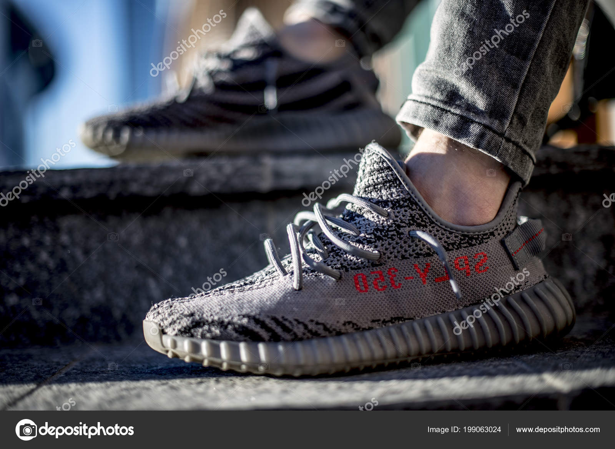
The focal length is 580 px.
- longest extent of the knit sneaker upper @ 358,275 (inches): 10.1
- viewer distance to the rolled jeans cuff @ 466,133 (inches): 15.6
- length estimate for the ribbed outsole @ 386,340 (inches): 10.8
